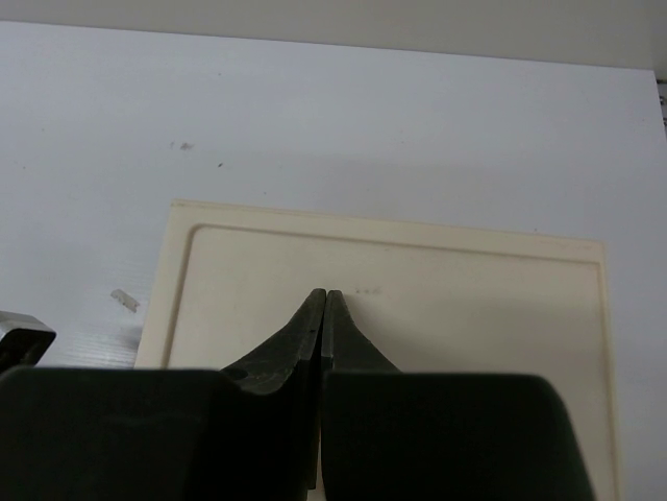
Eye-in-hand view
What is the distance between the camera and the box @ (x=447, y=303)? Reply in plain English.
It's 15.2 centimeters away.
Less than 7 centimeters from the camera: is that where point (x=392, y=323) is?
no
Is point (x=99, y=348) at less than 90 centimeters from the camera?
yes
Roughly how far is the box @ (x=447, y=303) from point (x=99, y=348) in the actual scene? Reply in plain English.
Roughly 34.8 centimeters.
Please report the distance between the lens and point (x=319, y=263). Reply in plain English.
Depth: 15.6 centimeters.
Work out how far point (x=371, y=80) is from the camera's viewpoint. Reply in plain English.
Somewhere near 45.5 centimeters.
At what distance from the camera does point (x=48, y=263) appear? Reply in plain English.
Roughly 39.0 centimeters from the viewpoint.
